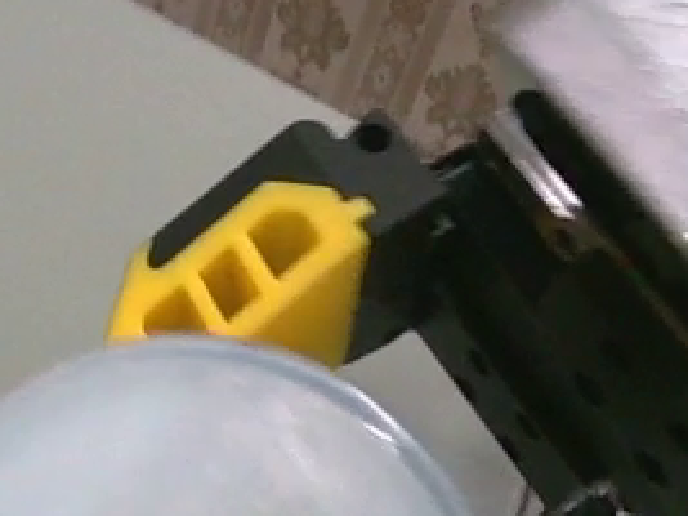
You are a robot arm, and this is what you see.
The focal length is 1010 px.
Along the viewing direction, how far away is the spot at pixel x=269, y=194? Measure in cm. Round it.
Approx. 17 centimeters
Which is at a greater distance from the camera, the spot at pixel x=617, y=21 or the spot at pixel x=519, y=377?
The spot at pixel x=519, y=377
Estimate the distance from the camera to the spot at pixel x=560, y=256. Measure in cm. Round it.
Approx. 17 centimeters
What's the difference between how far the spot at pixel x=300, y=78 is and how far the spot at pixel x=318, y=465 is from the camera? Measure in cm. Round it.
Approx. 77 centimeters
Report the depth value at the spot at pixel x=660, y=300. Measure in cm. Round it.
Approx. 16 centimeters
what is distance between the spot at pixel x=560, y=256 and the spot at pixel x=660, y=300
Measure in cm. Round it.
Approx. 2 centimeters
